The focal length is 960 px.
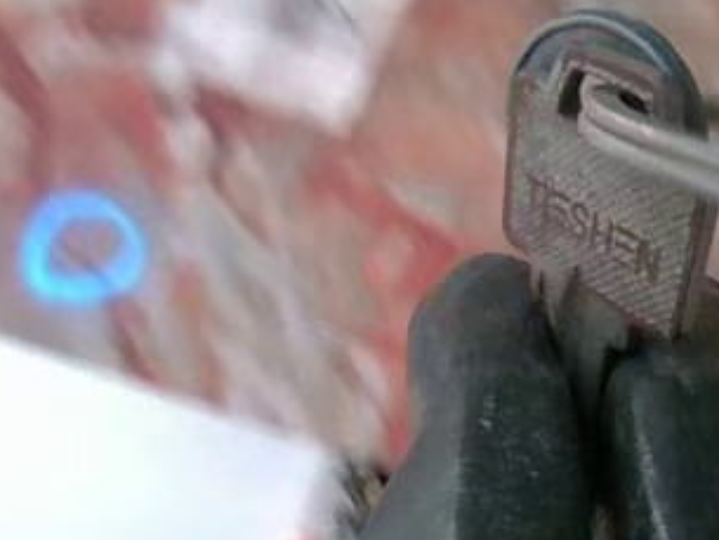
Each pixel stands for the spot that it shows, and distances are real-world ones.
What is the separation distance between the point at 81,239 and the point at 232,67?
0.11m

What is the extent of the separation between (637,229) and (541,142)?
0.043 feet

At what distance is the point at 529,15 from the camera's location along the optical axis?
0.49 meters

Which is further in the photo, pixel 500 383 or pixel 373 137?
pixel 373 137

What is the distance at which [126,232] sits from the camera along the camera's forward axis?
0.48m

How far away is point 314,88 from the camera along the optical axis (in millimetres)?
489

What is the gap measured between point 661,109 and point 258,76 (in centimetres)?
43.1

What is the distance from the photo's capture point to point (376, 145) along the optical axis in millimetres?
489

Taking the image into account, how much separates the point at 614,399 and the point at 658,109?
0.02 m

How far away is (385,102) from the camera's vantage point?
490mm

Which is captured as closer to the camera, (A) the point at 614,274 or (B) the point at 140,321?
(A) the point at 614,274

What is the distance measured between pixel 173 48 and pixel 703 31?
0.906 feet

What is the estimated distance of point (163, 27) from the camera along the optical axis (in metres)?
0.49

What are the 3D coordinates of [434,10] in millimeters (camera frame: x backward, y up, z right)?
(-493, 133, 40)

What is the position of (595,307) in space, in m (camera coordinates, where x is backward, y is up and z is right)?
(-0.079, -0.003, 0.020)

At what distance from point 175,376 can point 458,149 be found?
0.18 metres

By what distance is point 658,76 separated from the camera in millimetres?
72

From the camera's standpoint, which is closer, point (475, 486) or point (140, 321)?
point (475, 486)

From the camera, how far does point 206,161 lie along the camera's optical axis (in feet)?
1.59

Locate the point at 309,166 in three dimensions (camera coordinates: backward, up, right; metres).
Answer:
(-0.487, 0.051, -0.023)

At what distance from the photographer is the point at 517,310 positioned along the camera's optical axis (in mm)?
82
